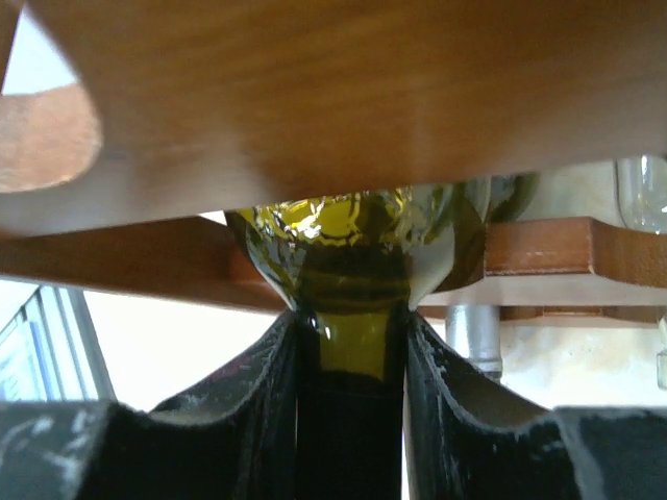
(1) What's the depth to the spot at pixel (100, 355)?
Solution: ~0.447 m.
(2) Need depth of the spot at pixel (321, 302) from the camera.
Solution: ~0.105 m.
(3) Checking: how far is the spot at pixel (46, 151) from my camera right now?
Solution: ~0.064 m.
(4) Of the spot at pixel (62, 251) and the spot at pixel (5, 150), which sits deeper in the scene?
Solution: The spot at pixel (62, 251).
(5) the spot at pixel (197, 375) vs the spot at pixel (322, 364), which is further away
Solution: The spot at pixel (197, 375).
